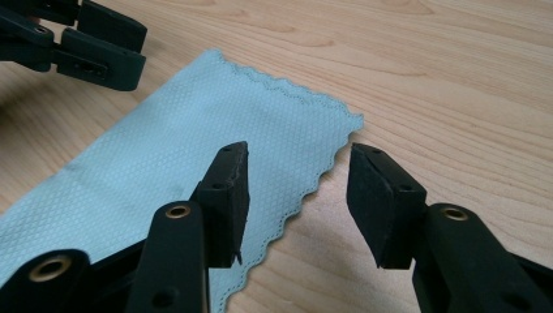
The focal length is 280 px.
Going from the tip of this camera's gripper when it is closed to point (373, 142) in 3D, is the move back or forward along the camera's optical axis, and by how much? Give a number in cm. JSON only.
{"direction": "forward", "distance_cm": 4.2}

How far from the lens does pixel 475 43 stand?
18.2 cm

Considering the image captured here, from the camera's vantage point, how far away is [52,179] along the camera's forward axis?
166 millimetres

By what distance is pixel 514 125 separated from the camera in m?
0.15

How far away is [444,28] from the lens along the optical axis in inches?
7.61

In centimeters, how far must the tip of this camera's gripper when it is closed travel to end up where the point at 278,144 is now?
5.1

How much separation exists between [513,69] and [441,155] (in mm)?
79

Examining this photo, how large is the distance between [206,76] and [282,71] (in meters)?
0.05

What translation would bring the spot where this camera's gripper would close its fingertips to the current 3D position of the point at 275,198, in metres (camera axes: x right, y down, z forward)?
(-0.009, 0.015, 0.031)

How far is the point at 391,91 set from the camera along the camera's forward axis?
0.559ft

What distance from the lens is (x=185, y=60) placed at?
211mm

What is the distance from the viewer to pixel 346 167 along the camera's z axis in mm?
148

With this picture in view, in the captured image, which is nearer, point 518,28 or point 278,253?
point 278,253

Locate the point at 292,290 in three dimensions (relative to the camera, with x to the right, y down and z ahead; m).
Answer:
(0.007, 0.058, 0.122)

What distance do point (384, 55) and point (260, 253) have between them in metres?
0.15

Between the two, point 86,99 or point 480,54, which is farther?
point 86,99

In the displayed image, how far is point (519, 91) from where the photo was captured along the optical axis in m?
0.16

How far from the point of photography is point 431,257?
0.07 metres

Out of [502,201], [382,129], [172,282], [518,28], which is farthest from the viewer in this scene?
[518,28]

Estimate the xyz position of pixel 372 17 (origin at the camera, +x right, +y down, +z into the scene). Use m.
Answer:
(0.071, -0.103, 0.208)

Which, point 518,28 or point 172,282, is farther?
point 518,28

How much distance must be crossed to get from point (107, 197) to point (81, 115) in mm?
76

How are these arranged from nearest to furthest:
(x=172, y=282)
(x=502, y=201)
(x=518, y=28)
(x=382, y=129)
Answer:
(x=172, y=282), (x=502, y=201), (x=382, y=129), (x=518, y=28)

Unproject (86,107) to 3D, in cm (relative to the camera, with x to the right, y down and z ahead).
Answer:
(-13.4, -3.4, 19.9)

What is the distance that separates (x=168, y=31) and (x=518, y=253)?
26.4 cm

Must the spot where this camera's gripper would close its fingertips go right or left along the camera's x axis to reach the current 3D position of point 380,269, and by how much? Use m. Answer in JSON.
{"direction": "right", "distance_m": 0.036}

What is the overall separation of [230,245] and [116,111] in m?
0.16
